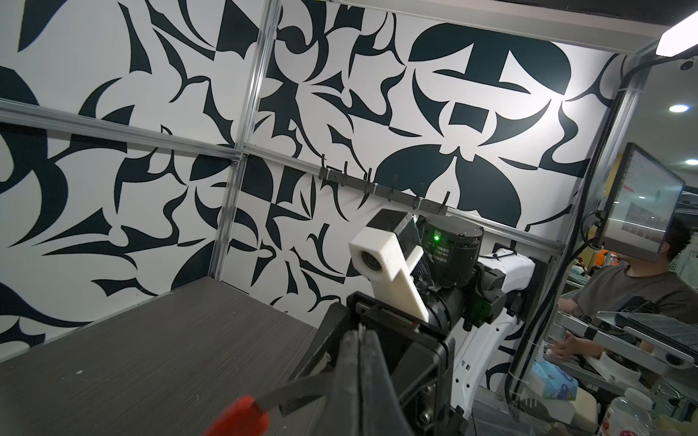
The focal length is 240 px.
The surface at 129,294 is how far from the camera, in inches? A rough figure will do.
~25 inches

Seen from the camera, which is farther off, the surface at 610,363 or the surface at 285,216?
the surface at 610,363

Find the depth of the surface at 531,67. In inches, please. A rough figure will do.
~26 inches

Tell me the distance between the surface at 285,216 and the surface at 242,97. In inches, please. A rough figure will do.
~16 inches

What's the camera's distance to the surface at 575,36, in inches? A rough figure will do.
~24 inches

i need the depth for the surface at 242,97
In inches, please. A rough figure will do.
~32 inches

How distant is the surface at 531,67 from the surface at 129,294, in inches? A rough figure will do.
~47 inches

